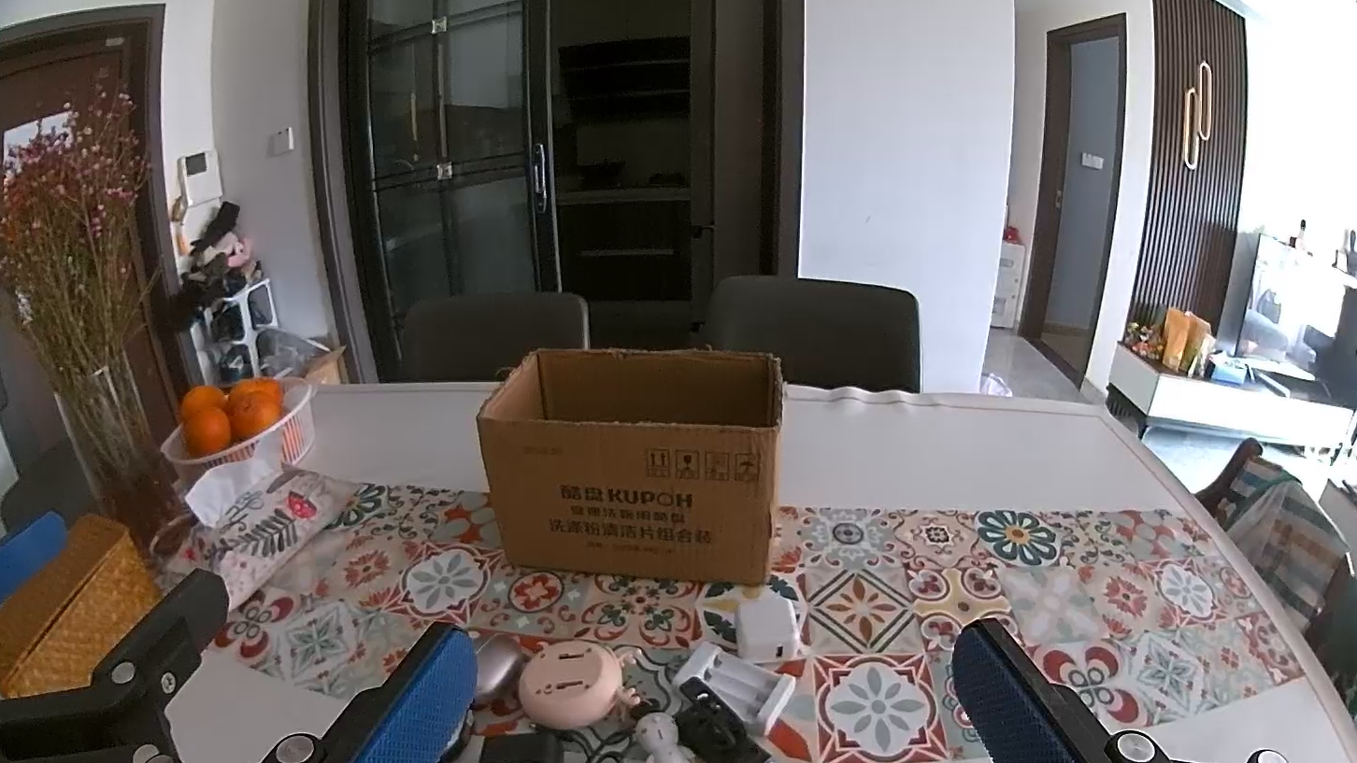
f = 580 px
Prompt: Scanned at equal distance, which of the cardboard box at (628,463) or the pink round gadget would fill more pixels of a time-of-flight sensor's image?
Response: The cardboard box.

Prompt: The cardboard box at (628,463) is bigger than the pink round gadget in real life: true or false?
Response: True.

